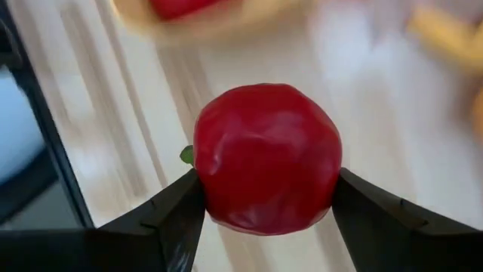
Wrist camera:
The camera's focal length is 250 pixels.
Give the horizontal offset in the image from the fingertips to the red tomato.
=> left: 0.4 cm
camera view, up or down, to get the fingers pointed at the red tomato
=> up
